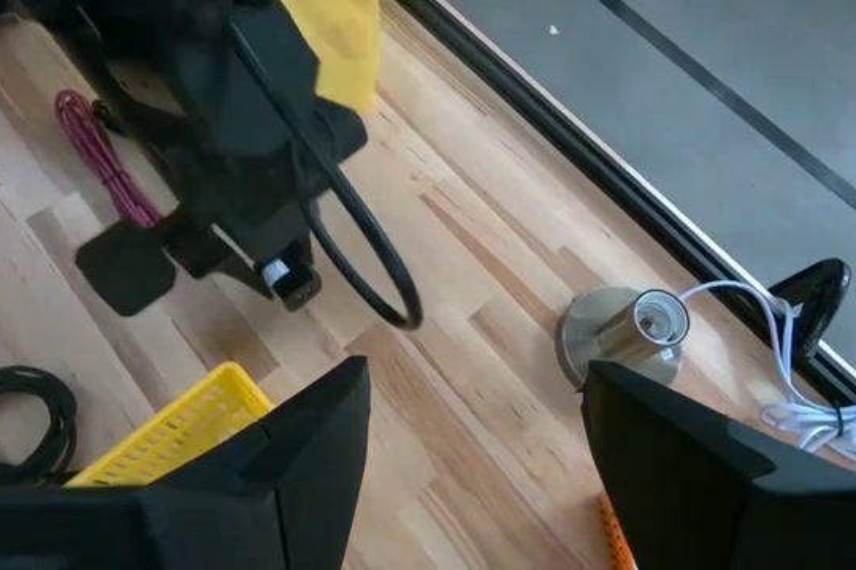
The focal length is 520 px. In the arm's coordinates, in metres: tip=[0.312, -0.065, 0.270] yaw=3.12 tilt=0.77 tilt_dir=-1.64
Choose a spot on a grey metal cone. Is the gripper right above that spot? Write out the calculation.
Grey metal cone: pixel (626, 330)
Where the gripper would land: (428, 471)
Offset right in the picture ≈ 0.140 m
Offset up in the picture ≈ 0.093 m
Picture right, in the arm's axes = (cos(yaw), sin(yaw)) = (cos(3.12), sin(3.12)) = (-1.000, 0.022)
Picture up, in the arm's axes = (-sin(yaw), cos(yaw)) = (-0.022, -1.000)
Move = offset right × picture right + offset up × picture up = 0.140 × (-1.000, 0.022) + 0.093 × (-0.022, -1.000) = (-0.142, -0.090) m
New position = tip + move = (0.312, -0.065) + (-0.142, -0.090) = (0.170, -0.155) m
Distance to move = √((-0.142)² + (-0.090)²) = 0.168 m
Lined up (within 0.02 m)? 0.168 ≥ 0.02, so no
